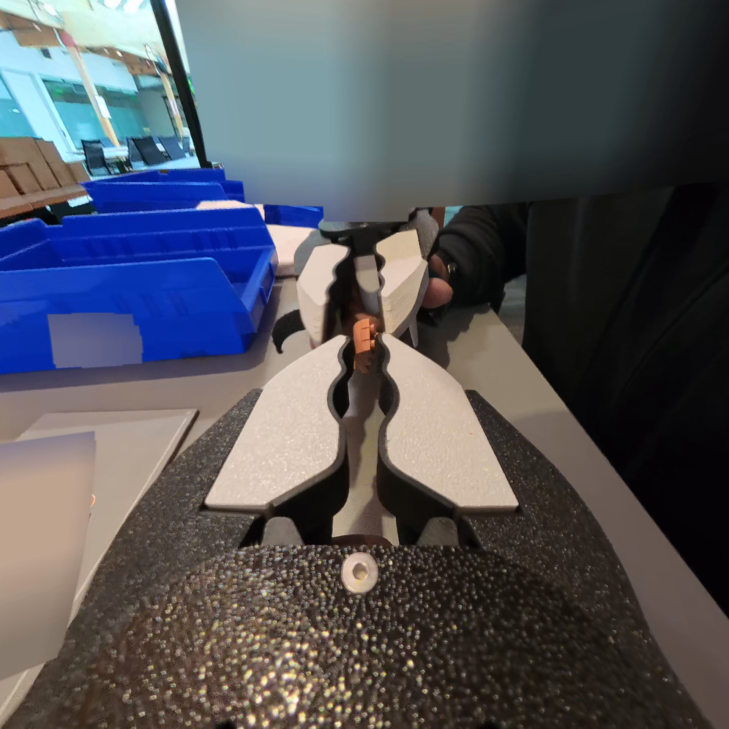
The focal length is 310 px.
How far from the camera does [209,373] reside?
293 mm

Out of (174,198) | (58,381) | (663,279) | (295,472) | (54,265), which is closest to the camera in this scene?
(295,472)

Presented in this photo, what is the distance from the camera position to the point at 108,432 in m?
0.234

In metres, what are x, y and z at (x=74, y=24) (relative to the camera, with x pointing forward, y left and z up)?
(4.528, 4.286, 5.028)

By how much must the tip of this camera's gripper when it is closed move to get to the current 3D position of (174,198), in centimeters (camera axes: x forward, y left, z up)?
(41.1, 34.4, 29.1)

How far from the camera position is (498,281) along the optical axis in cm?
37.9

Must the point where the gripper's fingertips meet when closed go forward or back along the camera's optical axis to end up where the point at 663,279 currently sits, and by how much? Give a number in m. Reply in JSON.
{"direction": "forward", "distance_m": 0.025}

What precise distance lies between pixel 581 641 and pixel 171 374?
0.332 meters

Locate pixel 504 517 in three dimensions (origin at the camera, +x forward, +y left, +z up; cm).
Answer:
(6.2, -2.8, -3.1)

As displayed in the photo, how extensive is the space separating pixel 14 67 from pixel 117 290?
7790 millimetres

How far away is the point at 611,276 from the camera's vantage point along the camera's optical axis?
203 mm

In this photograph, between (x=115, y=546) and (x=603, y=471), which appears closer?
(x=115, y=546)

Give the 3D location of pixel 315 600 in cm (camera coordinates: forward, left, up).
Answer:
(4.6, 0.7, -3.5)

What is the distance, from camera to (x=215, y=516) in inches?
2.40

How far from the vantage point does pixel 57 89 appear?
189.74 inches

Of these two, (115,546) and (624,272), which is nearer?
(115,546)

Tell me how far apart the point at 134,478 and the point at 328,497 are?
200mm

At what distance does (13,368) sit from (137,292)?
0.555 ft

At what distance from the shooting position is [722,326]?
140mm

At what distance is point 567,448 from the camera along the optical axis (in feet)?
0.706

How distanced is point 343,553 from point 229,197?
857mm

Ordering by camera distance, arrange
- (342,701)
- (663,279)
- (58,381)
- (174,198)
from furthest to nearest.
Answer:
(174,198) → (58,381) → (663,279) → (342,701)

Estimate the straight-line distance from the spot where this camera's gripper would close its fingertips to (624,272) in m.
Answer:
0.179

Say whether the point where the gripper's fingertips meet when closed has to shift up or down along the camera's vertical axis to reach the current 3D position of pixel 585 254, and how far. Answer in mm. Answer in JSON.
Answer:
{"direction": "up", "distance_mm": 70}

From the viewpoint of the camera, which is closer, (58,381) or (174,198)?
(58,381)

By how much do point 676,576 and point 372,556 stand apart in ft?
0.652

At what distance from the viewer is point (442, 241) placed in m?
0.349
